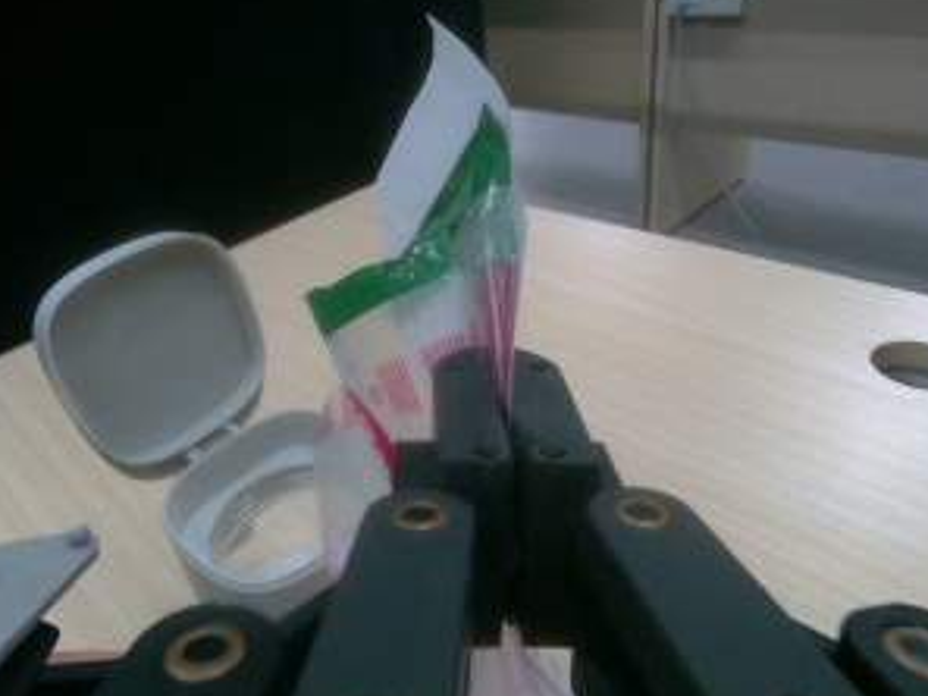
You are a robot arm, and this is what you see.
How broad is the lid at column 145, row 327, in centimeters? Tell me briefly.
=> Approximately 7.3 cm.
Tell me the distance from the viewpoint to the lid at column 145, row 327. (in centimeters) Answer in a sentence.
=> It's 23.2 cm away.
